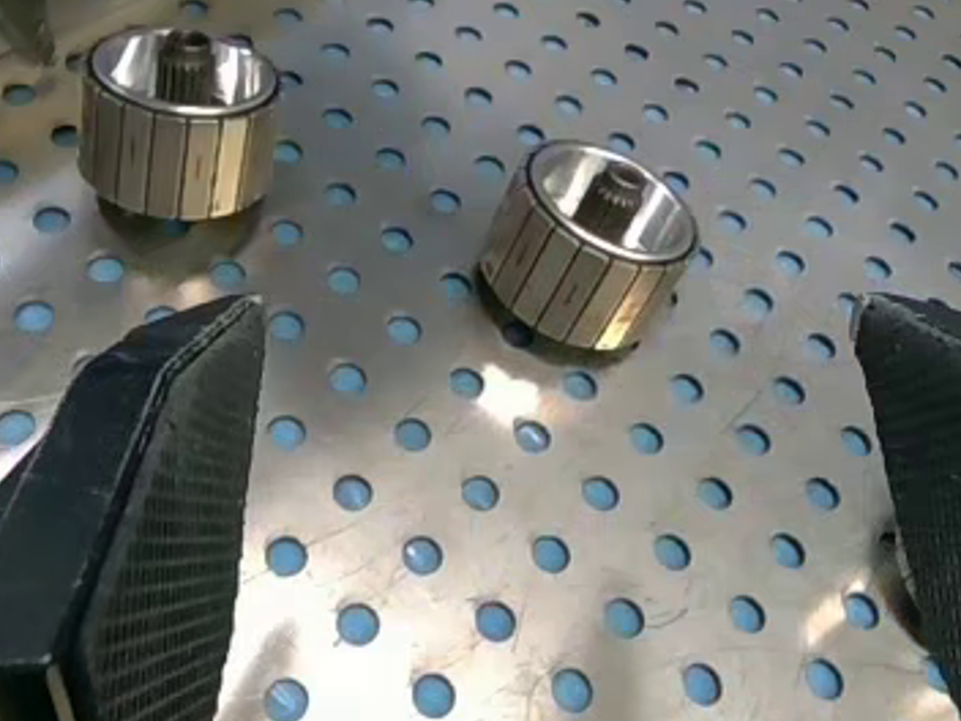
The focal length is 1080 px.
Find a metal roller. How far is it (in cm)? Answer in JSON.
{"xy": [591, 241], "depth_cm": 18.1}
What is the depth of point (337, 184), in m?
0.214
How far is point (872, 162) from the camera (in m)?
0.258
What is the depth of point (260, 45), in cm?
23.4
